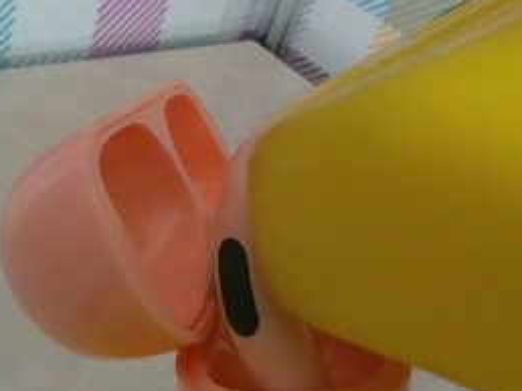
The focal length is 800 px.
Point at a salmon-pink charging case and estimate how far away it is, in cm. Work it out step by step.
Pixel: (108, 221)
Edge pixels: (76, 135), (183, 344)
Size in pixels = √((183 − 76)² + (344 − 135)²) = 235 px
Real size ≈ 1.9 cm
Depth = focal length × real size ÷ size in pixels = 800 × 1.9 ÷ 235 = 6.5 cm
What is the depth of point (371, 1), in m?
0.869
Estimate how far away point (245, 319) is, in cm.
6.7
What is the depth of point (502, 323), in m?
0.052
